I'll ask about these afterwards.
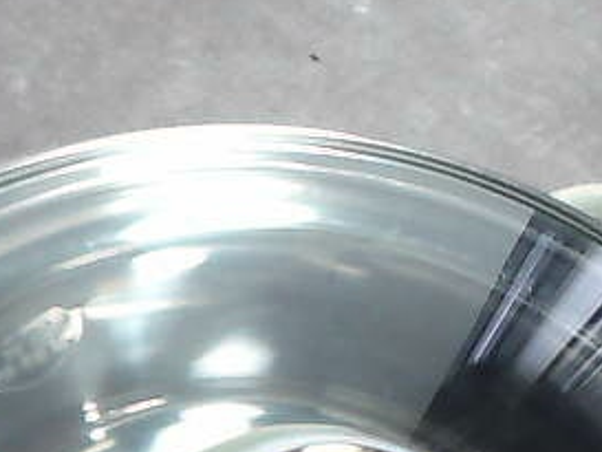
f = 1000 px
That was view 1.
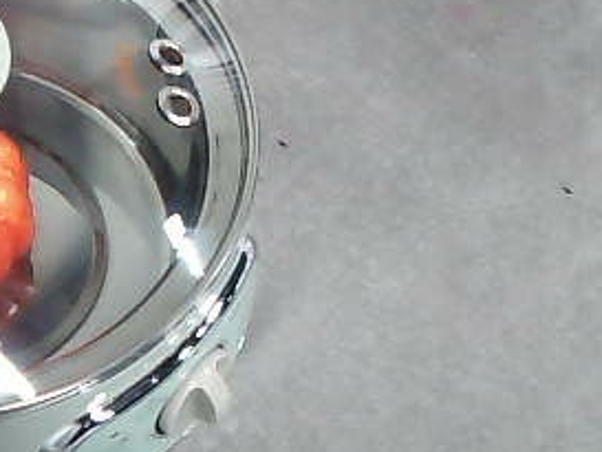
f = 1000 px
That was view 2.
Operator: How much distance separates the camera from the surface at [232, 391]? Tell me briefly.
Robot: The depth is 47.3cm.
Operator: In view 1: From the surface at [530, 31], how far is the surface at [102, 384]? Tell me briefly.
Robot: It comes to 31.5cm.
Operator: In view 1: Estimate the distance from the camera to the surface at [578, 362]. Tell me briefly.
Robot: About 23.2cm from the camera.
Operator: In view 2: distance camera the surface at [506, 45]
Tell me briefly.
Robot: It's 62.7cm away.
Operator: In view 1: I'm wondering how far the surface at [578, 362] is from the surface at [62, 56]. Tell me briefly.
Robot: My estimate is 27.8cm.
